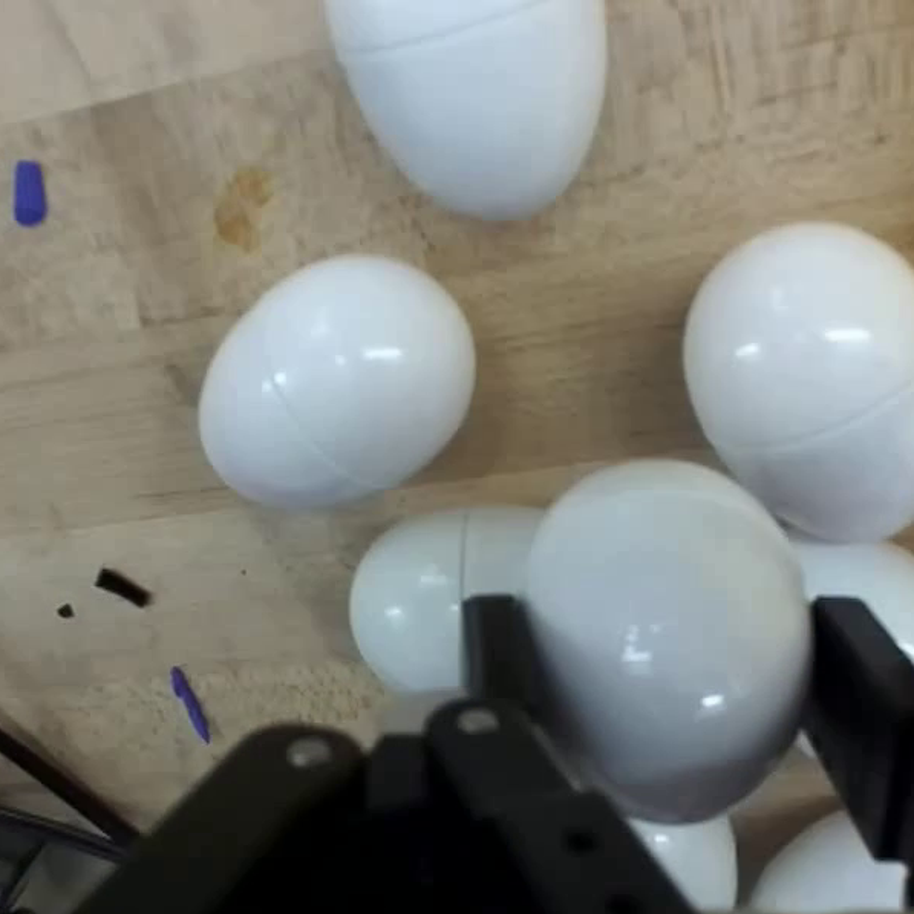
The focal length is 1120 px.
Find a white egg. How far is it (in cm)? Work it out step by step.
Pixel: (475, 71)
Edge pixels: (362, 110), (600, 110)
Apparent size = 600 - 362 = 238 px
Actual size ~ 4.0 cm
Depth = focal length * actual size / apparent size = 1120 * 4.0 / 238 = 18.8 cm
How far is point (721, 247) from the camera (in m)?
0.221
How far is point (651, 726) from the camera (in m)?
0.150
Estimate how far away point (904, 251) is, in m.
0.215
